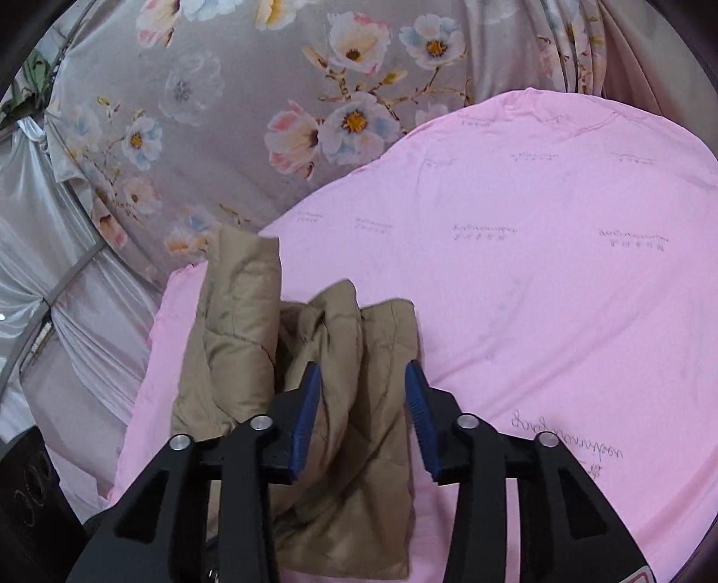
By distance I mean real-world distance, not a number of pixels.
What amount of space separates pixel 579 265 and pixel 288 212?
0.752 meters

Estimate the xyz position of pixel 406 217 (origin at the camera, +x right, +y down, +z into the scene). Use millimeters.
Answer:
(79, -143, 463)

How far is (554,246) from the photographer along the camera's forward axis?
0.847 ft

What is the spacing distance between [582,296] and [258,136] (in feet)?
2.512

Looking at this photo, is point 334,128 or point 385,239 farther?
point 334,128

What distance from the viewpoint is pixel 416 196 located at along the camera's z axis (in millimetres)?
492

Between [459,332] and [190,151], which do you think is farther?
[190,151]

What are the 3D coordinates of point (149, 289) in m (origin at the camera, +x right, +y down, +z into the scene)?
(-0.792, -0.043, 0.819)

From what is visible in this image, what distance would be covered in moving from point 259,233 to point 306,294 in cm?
46.4

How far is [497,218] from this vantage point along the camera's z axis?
339 millimetres

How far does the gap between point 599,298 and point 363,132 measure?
0.685 meters

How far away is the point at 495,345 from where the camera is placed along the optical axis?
0.231 metres

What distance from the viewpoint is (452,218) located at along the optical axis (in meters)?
0.393

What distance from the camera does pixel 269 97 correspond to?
1.740ft

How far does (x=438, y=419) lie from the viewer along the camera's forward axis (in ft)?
0.255

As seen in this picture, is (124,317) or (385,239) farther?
(124,317)

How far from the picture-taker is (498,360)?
8.64 inches
